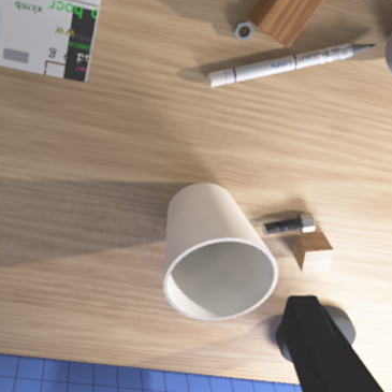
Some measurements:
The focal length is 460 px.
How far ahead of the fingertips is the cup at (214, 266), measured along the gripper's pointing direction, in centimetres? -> About 23.3 centimetres
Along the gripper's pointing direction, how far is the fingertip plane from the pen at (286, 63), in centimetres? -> About 26.9 centimetres
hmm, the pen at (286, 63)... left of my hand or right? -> Right
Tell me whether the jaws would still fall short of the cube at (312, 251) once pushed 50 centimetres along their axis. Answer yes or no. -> No
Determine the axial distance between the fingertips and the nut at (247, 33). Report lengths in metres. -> About 0.275 metres
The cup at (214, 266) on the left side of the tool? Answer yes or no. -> No
